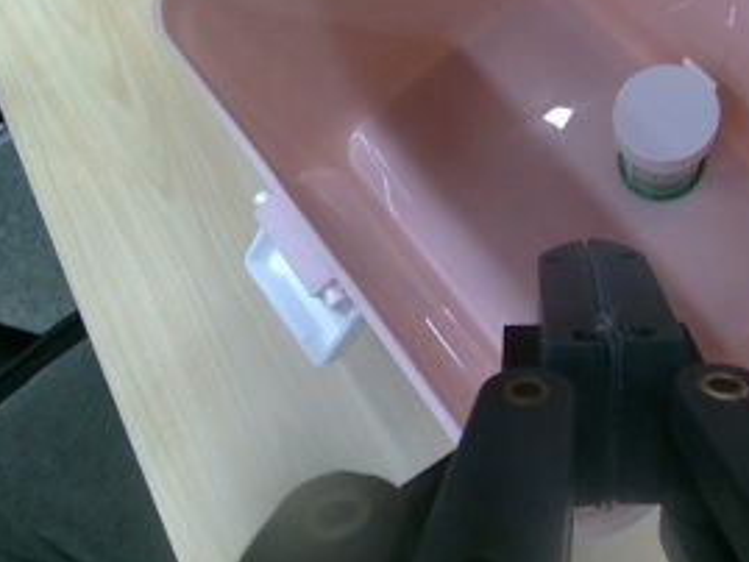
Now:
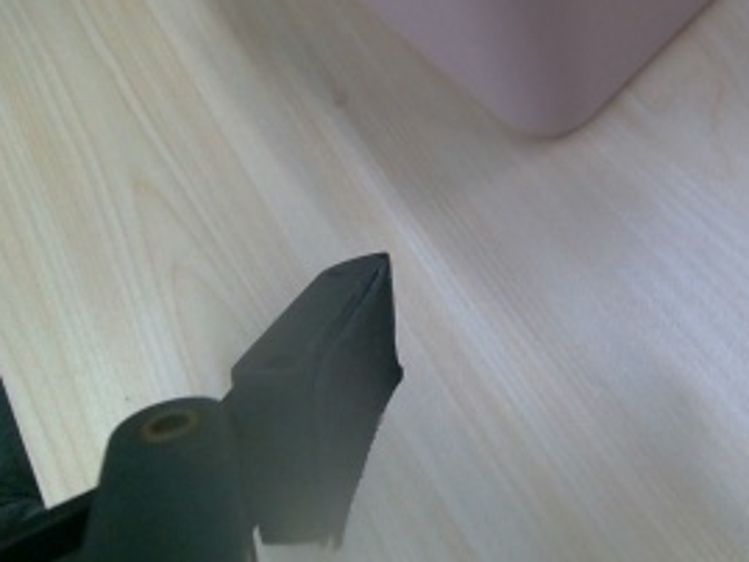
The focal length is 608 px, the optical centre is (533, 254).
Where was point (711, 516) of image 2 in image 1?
out of view
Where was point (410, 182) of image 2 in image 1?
hidden
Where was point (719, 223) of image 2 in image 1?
hidden
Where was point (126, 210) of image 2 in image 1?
[273, 449]
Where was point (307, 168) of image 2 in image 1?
[418, 435]
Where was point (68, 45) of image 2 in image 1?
[214, 288]
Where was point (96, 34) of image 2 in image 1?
[237, 281]
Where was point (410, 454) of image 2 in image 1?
out of view
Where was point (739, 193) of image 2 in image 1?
out of view
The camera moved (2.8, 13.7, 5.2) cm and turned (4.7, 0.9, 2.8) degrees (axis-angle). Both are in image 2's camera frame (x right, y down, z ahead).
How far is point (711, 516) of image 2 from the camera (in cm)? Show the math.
Same point in image 1: out of view, so can't triangulate
Estimated depth ≈ 16.1 cm
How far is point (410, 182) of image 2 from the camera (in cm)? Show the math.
Same point in image 1: hidden, so can't triangulate
Estimated depth ≈ 20.5 cm
